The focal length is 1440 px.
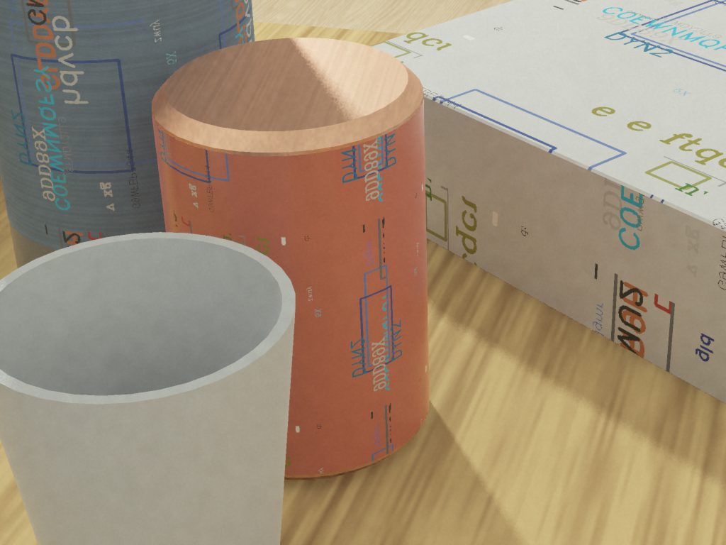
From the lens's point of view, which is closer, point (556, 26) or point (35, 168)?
point (35, 168)

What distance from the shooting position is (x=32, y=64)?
42.8cm

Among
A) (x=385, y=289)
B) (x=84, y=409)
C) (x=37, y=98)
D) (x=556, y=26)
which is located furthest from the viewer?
(x=556, y=26)

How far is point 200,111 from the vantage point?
14.78 inches

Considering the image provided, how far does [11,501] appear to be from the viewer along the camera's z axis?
1.359ft

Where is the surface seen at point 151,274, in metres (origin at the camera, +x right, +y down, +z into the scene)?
(-0.052, 0.000, 0.356)

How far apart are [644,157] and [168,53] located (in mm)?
153

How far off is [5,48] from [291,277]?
12.3 cm

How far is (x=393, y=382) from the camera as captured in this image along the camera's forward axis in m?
0.409

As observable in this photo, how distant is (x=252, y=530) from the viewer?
1.083ft

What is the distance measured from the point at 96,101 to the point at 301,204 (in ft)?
0.308

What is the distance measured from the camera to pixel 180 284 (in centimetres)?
35.6

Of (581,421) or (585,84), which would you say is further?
(585,84)

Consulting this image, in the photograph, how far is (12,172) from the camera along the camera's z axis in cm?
45.8

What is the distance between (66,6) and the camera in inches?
16.34

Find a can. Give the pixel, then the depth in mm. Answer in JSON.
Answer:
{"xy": [323, 213], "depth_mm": 371}

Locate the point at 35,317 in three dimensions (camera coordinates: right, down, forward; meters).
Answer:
(-0.078, 0.011, 0.344)

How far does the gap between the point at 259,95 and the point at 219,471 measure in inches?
4.54
